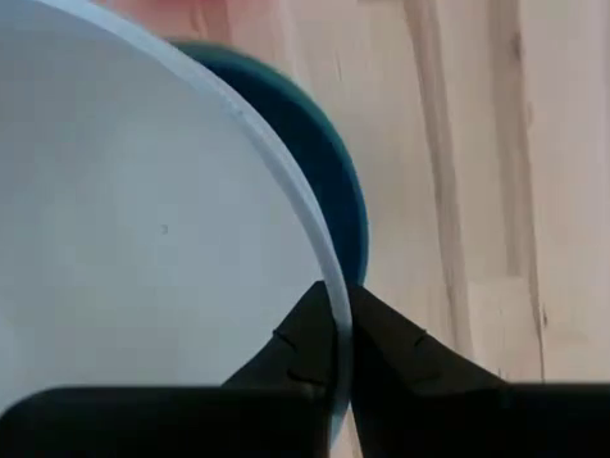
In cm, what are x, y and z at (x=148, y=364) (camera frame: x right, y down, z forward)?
(-5.2, 4.5, 13.6)

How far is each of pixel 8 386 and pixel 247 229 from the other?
0.097 metres

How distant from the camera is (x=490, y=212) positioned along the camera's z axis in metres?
0.258

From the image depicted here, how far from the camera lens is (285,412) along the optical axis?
0.034 m

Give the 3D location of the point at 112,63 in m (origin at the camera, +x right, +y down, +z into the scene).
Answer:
(-0.048, -0.041, 0.102)

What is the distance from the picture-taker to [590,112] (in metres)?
0.246

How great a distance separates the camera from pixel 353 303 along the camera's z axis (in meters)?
0.089

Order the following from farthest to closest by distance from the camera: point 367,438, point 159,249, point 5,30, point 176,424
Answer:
point 159,249
point 5,30
point 367,438
point 176,424

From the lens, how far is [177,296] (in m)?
0.132

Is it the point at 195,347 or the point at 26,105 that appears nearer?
the point at 26,105

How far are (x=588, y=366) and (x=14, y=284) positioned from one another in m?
0.318

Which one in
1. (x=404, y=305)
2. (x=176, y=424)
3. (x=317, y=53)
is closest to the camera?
(x=176, y=424)

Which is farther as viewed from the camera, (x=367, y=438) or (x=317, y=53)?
(x=317, y=53)

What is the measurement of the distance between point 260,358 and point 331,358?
0.011 metres

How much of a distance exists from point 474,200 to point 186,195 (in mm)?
196

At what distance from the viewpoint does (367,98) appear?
25.1cm

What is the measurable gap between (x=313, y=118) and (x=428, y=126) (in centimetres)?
8.4

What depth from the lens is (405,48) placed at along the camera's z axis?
0.806 ft

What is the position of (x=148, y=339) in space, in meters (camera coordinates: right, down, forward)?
(-0.051, 0.036, 0.136)

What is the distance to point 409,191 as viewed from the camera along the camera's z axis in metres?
0.259

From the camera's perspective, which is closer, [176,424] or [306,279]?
[176,424]

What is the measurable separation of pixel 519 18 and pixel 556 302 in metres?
0.173

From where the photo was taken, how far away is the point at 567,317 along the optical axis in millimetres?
267
